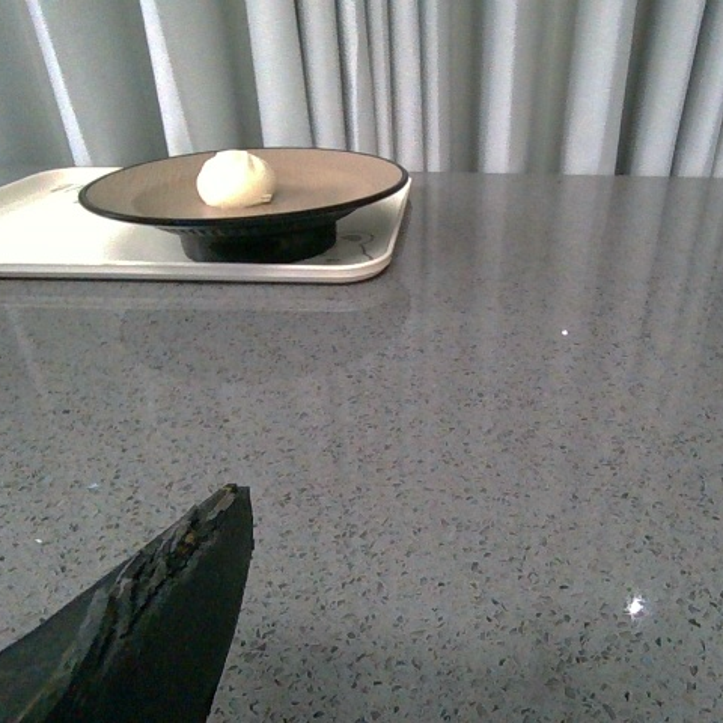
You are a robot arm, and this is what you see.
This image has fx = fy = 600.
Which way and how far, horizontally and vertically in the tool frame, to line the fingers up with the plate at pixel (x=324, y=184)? 99 millimeters to the left, 45 millimeters down
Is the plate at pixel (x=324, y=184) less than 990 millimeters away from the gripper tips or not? Yes
